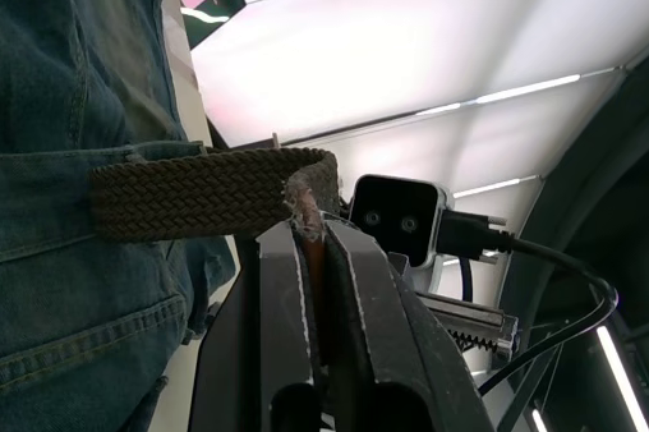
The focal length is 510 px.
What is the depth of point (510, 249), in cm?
23.6
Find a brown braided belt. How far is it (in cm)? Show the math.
Location: (238, 191)
Endpoints: (213, 150), (215, 234)
Apparent span = √((215 - 213)² + (234 - 150)²) = 84 px
Physical span ≈ 3.3 cm
Depth = focal length × physical span / apparent span = 510 × 3.3 / 84 = 20.0 cm
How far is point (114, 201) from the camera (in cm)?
24.0
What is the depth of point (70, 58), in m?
0.268
